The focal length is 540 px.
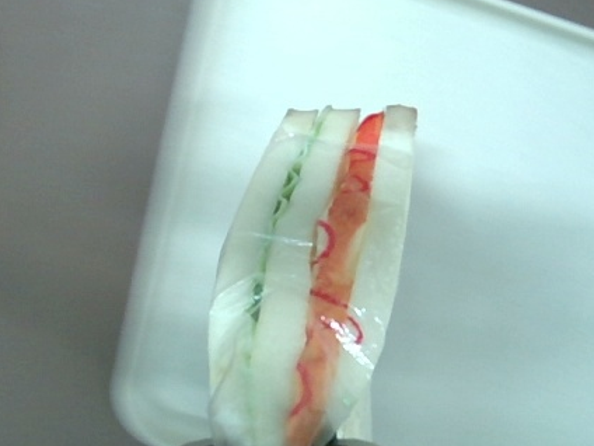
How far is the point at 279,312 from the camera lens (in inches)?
5.61

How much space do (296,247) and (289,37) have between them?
139 millimetres

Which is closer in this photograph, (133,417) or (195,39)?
(195,39)

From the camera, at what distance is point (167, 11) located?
258 millimetres

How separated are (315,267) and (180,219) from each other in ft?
0.479

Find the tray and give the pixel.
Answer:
[580,248]

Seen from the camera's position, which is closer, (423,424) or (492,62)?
(492,62)

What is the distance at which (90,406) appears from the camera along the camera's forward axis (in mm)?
309

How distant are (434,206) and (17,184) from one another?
8.26 inches

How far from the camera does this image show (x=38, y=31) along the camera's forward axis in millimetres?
265

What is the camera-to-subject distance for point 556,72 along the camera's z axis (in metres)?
0.247

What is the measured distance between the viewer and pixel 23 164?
0.920ft

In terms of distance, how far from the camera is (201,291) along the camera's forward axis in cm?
28.5

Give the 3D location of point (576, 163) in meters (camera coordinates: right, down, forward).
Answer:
(0.135, -0.029, 0.255)

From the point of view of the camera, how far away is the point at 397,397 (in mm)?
291

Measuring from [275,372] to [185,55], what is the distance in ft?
0.577

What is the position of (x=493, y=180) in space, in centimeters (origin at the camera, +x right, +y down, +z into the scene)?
(9.6, -2.1, 26.1)

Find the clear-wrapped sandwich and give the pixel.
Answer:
(311, 317)
